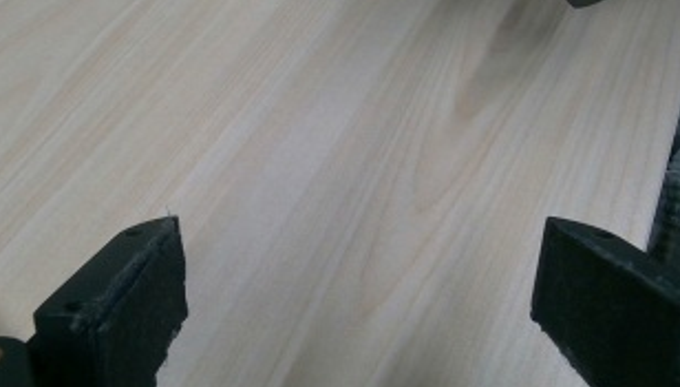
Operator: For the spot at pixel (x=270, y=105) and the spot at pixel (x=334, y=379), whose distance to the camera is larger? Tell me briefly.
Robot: That's the spot at pixel (x=270, y=105).
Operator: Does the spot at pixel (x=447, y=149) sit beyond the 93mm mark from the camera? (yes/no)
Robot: Yes.
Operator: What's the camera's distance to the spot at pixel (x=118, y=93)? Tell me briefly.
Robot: It's roughly 194mm from the lens.
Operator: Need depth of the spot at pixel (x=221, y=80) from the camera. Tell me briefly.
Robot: 196mm.
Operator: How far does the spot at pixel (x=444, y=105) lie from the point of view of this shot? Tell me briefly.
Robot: It's about 186mm away.
